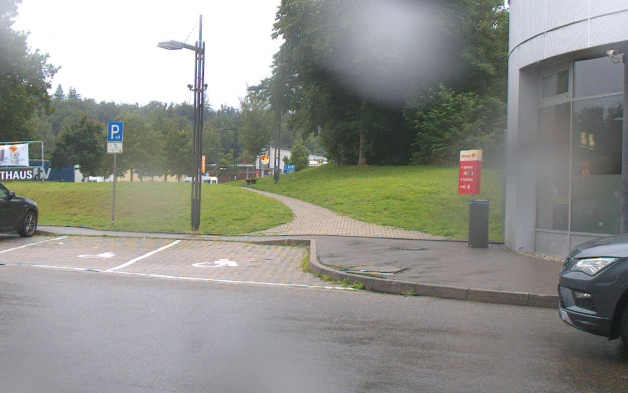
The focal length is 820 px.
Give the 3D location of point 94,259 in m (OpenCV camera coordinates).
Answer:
(-4.47, 1.23, 16.40)

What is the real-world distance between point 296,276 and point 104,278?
316 cm

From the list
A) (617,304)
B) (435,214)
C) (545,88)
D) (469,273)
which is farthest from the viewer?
(435,214)

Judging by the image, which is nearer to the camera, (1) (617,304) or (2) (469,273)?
(1) (617,304)

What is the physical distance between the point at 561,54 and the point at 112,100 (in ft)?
46.7

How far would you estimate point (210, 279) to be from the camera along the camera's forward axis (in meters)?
13.2

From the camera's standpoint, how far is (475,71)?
4313 cm

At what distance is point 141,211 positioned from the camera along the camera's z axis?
2732 cm

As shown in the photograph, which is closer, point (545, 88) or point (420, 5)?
point (545, 88)

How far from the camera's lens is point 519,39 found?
17110 millimetres

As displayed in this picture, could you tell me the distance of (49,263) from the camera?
622 inches

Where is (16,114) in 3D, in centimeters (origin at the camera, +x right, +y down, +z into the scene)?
(-2161, -568, 5800)

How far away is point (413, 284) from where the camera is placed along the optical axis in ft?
37.7

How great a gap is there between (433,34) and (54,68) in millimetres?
26430

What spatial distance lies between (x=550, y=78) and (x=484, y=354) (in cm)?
1096

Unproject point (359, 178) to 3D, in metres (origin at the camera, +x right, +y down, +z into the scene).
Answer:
(2.13, -0.81, 38.18)

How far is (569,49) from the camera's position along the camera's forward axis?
50.0 feet

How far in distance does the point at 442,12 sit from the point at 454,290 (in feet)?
107

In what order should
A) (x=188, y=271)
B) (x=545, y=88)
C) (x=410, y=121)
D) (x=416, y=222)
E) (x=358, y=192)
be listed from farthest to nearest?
(x=410, y=121), (x=358, y=192), (x=416, y=222), (x=545, y=88), (x=188, y=271)

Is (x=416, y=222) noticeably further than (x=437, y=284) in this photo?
Yes

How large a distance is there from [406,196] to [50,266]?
1650cm

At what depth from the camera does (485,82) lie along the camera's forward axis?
43.0m

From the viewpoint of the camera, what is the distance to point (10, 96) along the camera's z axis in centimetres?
5044
